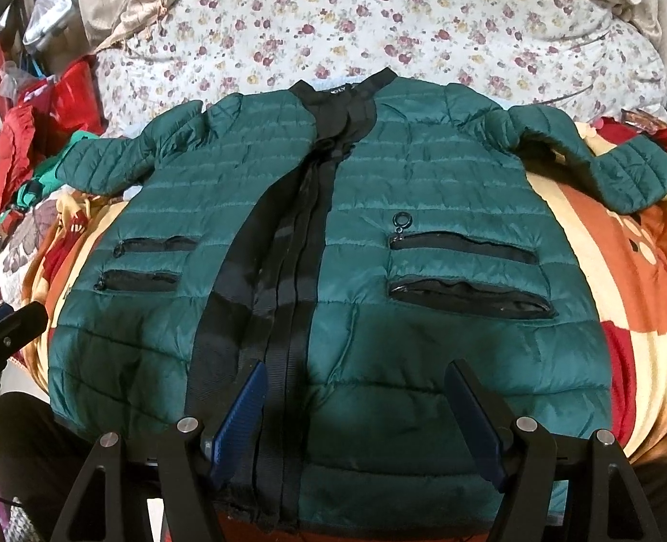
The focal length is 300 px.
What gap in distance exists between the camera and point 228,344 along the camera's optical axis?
163 millimetres

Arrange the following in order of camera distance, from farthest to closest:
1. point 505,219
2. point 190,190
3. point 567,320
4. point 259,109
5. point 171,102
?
point 171,102, point 259,109, point 190,190, point 505,219, point 567,320

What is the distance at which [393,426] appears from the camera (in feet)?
0.43

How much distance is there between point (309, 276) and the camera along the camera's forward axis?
187 mm

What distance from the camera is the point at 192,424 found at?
6.8 centimetres

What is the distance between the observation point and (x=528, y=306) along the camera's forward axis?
153 millimetres

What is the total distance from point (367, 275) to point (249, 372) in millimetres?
105

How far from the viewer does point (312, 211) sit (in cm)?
23.1

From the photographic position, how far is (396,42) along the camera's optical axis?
0.41m

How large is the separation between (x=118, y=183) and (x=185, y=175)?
0.671 feet

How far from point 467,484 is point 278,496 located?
102 millimetres

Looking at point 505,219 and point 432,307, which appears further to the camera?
point 505,219

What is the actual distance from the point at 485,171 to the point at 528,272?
129mm

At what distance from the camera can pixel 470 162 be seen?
266 millimetres

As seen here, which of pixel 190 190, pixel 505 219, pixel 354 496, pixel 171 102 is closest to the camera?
pixel 354 496

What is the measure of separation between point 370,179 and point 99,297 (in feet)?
0.88

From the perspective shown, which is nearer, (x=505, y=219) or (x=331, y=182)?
(x=505, y=219)

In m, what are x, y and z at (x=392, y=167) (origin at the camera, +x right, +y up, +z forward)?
(0.056, 0.101, 0.270)

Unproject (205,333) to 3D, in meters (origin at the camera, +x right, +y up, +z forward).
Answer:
(-0.077, -0.037, 0.164)

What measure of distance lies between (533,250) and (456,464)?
155 mm

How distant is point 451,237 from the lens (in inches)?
7.61

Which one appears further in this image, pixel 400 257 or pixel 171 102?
pixel 171 102

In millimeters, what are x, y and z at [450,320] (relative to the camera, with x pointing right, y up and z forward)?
(65, -27, 154)
